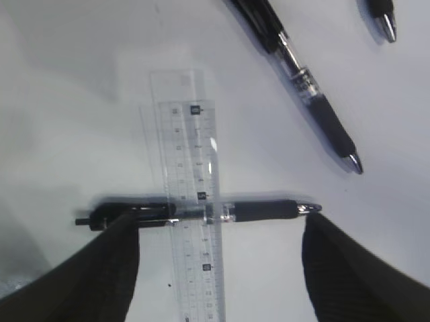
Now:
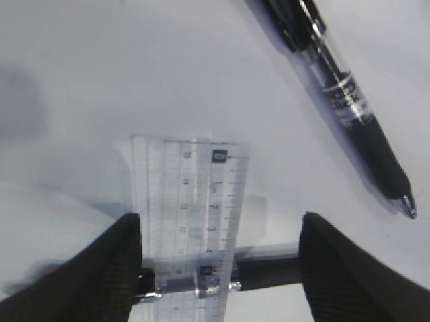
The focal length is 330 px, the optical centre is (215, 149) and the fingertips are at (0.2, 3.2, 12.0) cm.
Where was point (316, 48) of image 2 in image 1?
[282, 50]
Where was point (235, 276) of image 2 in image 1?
[232, 211]
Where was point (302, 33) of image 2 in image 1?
[272, 40]
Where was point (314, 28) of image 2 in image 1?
[280, 37]
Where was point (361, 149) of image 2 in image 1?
[317, 120]
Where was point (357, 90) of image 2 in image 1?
[311, 78]
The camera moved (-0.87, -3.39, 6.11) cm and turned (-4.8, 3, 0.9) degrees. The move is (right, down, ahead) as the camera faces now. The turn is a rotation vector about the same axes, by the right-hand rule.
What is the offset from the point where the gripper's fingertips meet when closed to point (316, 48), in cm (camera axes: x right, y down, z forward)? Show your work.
In image 1: (282, 50)
Lens distortion: small
Without the rotation = (282, 50) rotated by (4.8, -3, -0.9) degrees = (264, 19)
Disparity in x = 264 - 316 = -52 px
Pixels from centre = 264 - 215 = 49 px
Depth = (focal length × move right - pixels from centre × move ahead) / disparity = (330 × (-0.87) - 49 × 6.11) / (-52) = (-287.1 - 299.39) / (-52) = -586.49 / (-52) = 11.3 cm
Right of the camera = (x - centre x) × depth / focal length = (316 - 215) × 11.3 / 330 = 3.5 cm
Down from the camera = (y - centre y) × depth / focal length = (48 - 149) × 11.3 / 330 = -3.5 cm
Offset = (right, down, depth) - fingertips = (3.5, -3.5, 11.3) - (0.2, 3.2, 12.0) = (3.3, -6.7, -0.7) cm
Between the fingers? no
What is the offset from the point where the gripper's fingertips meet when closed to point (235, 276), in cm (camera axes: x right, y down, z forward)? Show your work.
In image 1: (232, 211)
Lens distortion: small
Without the rotation = (232, 211) rotated by (4.8, -3, -0.9) degrees = (215, 183)
Disparity in y = 183 - 276 = -93 px
Pixels from centre = 183 - 149 = 34 px
Depth = (focal length × move down - pixels from centre × move ahead) / disparity = (330 × (-3.39) - 34 × 6.11) / (-93) = (-1118.7 - 207.74) / (-93) = -1326.44 / (-93) = 14.3 cm
Right of the camera = (x - centre x) × depth / focal length = (235 - 215) × 14.3 / 330 = 0.9 cm
Down from the camera = (y - centre y) × depth / focal length = (276 - 149) × 14.3 / 330 = 5.5 cm
Offset = (right, down, depth) - fingertips = (0.9, 5.5, 14.3) - (0.2, 3.2, 12.0) = (0.7, 2.3, 2.3) cm
Between the fingers? no
